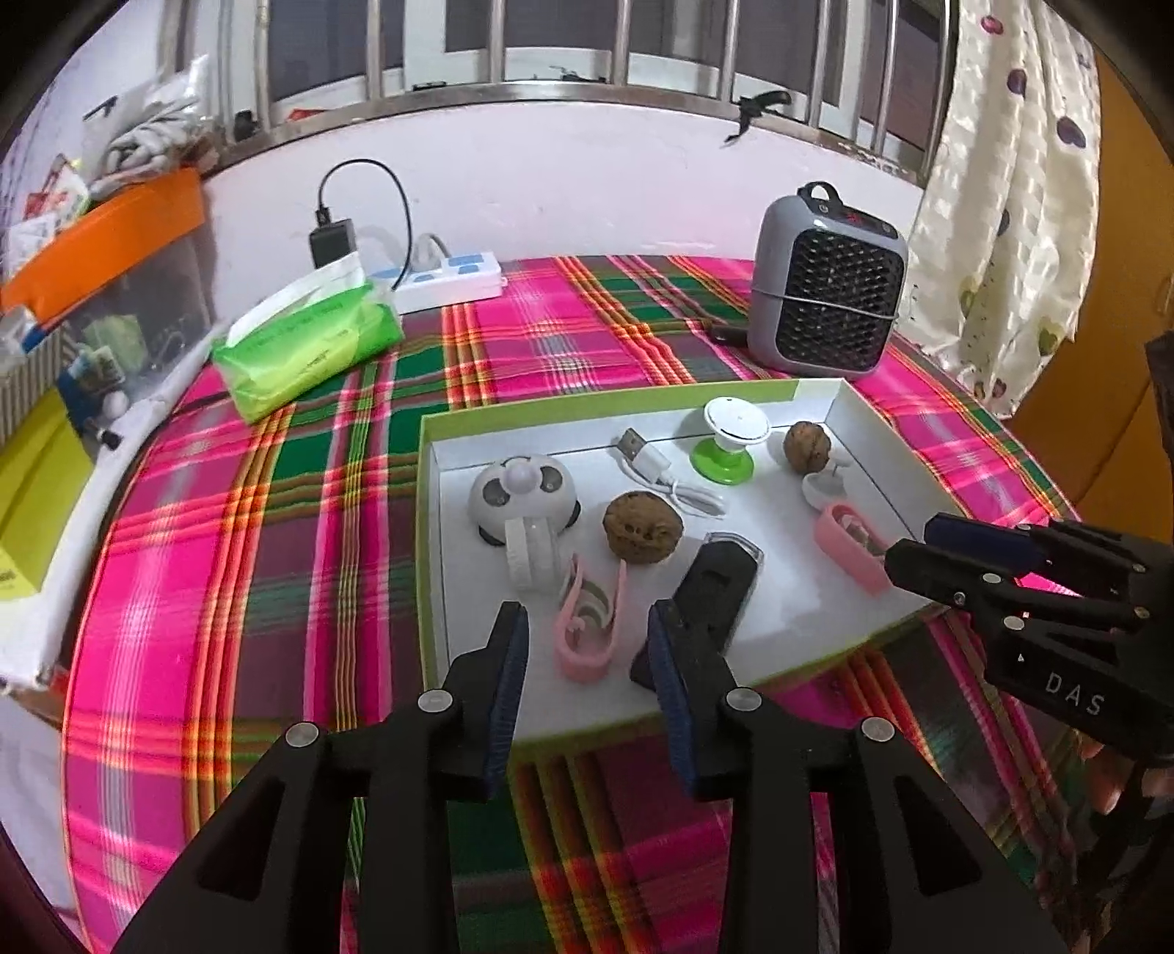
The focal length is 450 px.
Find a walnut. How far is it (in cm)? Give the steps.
Location: (642, 528)
Opposite edges: (606, 511), (676, 545)
Apparent size = sqrt((676 - 606)^2 + (545 - 511)^2) = 78 px
Real size: about 3.1 cm
Distance = focal length * real size / apparent size = 450 * 3.1 / 78 = 17.9 cm
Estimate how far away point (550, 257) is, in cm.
49.3
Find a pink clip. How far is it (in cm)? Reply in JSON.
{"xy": [588, 617], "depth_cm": 15.5}
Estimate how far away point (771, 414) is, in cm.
24.3
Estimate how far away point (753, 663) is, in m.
0.156
